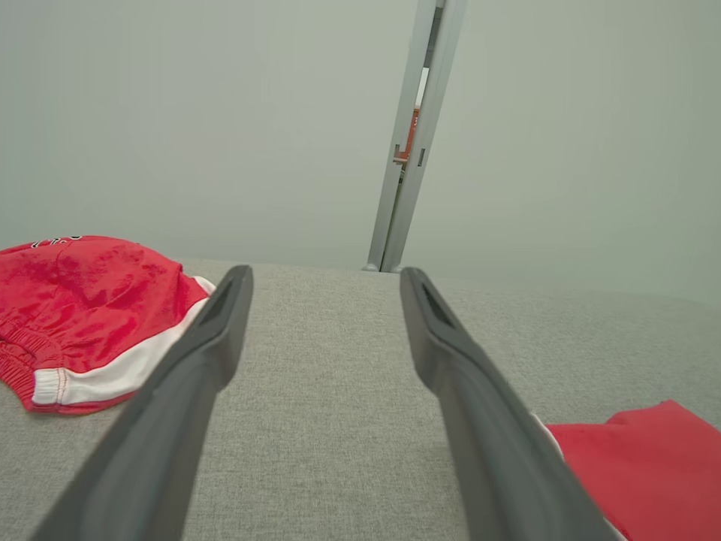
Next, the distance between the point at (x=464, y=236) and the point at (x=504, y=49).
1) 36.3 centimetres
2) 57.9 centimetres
1
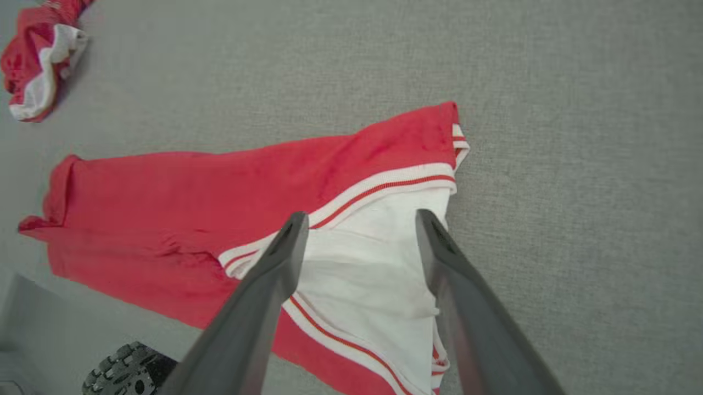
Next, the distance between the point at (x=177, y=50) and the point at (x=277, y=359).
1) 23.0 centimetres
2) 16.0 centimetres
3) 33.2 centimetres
3
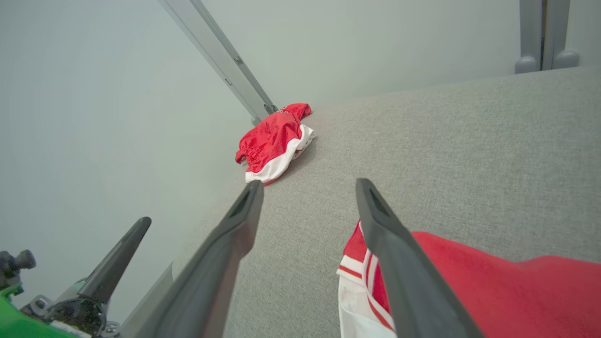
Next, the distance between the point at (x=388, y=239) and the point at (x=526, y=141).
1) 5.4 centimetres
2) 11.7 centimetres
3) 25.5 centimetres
3
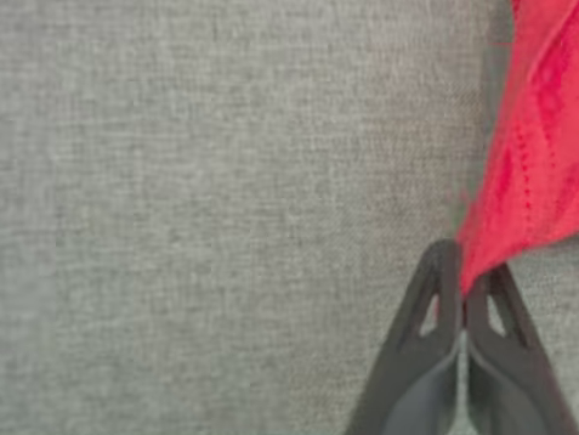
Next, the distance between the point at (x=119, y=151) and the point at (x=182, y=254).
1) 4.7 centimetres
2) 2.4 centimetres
2
